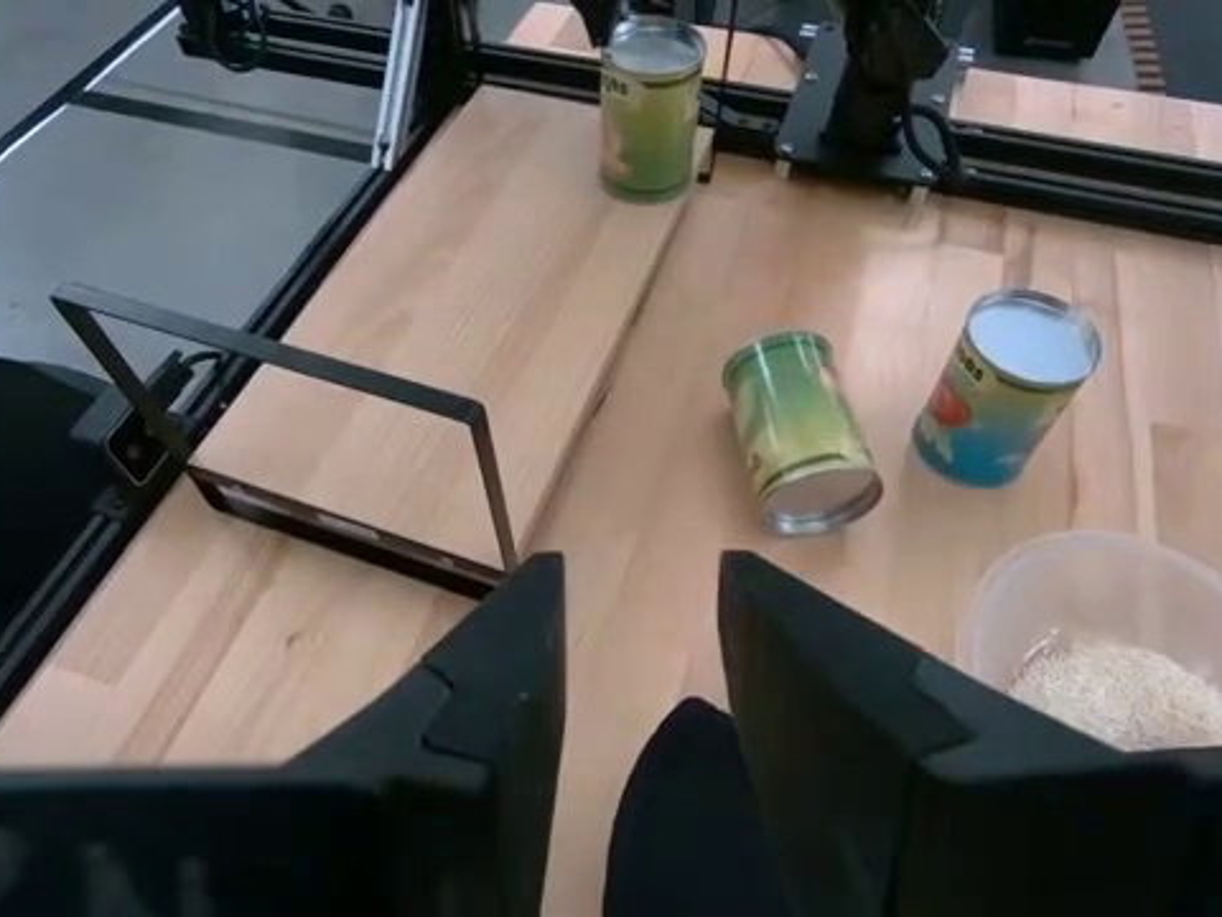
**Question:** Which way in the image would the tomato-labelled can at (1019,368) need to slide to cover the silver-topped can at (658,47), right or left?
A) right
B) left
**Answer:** B

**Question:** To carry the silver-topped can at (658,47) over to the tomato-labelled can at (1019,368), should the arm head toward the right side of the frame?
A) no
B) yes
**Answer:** B

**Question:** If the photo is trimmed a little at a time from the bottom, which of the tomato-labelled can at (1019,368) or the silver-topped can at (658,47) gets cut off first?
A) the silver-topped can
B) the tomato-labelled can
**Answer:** B

